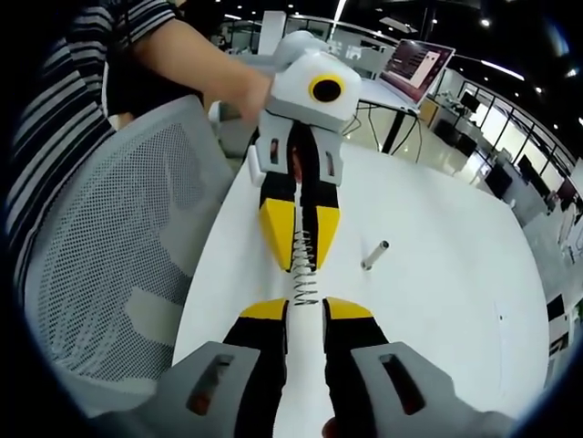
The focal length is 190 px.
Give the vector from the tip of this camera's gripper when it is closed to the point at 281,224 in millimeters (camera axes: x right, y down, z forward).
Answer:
(-16, -56, 2)

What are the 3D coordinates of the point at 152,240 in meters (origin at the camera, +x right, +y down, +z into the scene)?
(-0.192, 0.031, 0.197)

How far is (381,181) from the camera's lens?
0.405 meters

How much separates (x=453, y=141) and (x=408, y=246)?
485.7cm

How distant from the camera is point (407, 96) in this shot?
42.2 cm

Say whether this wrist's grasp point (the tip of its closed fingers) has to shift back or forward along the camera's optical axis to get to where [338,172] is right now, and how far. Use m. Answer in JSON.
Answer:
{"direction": "forward", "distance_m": 0.036}

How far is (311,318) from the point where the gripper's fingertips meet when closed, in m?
0.095

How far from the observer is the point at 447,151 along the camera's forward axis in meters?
3.050

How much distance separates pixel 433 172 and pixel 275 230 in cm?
60.1

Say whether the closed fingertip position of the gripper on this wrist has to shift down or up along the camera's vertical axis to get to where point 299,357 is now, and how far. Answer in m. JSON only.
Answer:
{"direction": "down", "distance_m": 0.091}

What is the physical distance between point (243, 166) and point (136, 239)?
0.247 meters

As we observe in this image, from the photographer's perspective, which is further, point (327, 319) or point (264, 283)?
point (264, 283)

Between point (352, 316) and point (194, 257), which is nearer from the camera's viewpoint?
point (352, 316)

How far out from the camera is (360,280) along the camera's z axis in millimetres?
242

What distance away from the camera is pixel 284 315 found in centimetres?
8.8

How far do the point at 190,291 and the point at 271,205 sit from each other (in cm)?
16.5

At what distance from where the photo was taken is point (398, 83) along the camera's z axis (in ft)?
1.513

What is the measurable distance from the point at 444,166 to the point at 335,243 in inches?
130.27

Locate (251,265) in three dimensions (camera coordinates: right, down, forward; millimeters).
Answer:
(-60, 63, 234)

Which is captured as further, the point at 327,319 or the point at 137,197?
the point at 137,197

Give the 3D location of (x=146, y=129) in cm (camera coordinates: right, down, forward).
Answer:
(-19.5, -11.1, 16.8)

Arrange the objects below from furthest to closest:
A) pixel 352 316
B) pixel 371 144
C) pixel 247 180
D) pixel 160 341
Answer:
pixel 371 144
pixel 247 180
pixel 160 341
pixel 352 316

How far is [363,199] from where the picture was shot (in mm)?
352

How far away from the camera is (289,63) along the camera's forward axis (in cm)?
12.3

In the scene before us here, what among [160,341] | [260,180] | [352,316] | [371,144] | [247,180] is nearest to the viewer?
[352,316]

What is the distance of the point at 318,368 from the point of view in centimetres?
16.2

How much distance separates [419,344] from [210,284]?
289mm
